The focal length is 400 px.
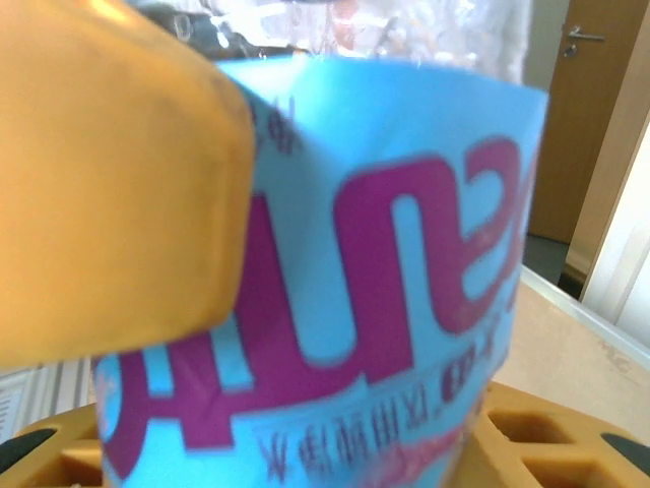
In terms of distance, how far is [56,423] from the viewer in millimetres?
66

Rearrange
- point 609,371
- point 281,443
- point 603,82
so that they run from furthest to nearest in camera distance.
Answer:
point 603,82
point 609,371
point 281,443

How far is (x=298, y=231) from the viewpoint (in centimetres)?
5.1

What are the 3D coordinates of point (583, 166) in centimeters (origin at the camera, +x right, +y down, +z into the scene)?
(123.7, -35.7, 188.1)

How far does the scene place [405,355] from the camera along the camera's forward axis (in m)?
0.056

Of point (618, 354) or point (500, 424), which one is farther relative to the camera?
point (618, 354)

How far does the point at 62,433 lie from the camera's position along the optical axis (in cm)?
6.3

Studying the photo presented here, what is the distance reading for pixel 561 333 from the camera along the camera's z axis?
593 mm

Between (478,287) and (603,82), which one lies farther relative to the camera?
(603,82)

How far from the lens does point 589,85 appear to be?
1.713 metres

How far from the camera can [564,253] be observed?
80.49 inches

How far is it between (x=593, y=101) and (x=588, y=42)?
0.801ft

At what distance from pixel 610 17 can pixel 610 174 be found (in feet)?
4.656

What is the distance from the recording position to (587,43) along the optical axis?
1.647 meters

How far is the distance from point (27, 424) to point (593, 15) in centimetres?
215.4

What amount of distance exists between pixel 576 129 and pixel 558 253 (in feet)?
2.030

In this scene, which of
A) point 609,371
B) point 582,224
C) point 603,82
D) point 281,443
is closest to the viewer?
point 281,443

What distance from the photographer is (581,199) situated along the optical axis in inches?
77.37

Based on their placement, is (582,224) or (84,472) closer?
(84,472)

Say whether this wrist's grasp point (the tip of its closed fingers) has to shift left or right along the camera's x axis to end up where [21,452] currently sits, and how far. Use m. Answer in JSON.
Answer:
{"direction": "left", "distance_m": 0.045}

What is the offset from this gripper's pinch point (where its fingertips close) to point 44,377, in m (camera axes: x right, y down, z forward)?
(-0.416, 0.169, 0.497)

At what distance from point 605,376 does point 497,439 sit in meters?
0.600

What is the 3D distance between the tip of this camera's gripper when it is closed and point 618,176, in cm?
68.2

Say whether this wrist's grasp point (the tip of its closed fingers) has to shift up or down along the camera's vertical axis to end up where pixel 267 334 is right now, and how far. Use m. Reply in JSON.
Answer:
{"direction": "up", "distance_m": 0.022}

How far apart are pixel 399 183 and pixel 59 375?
27.82 inches

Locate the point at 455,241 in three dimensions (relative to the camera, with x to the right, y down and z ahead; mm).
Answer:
(19, 0, 58)

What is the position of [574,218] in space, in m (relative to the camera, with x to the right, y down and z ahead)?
(1.282, -0.120, 2.021)
